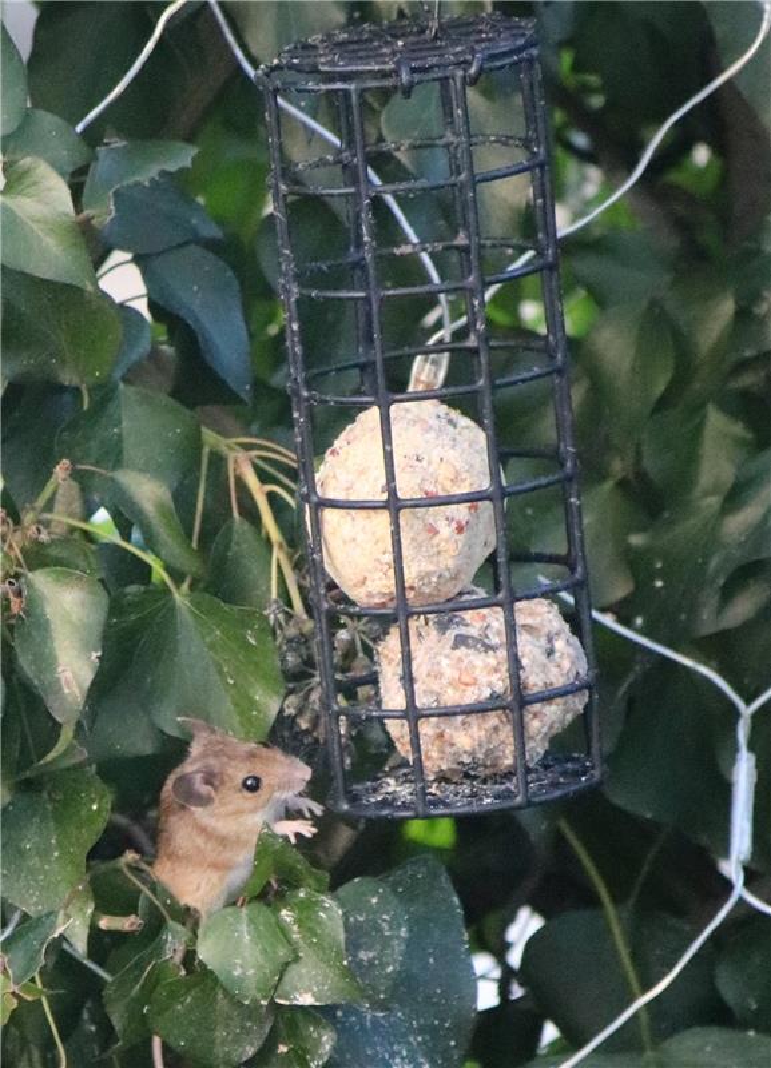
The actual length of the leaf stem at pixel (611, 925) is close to 9 cm.
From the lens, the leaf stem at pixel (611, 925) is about 100 cm away.
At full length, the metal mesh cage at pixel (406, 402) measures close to 25 cm.
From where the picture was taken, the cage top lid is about 81 cm away.
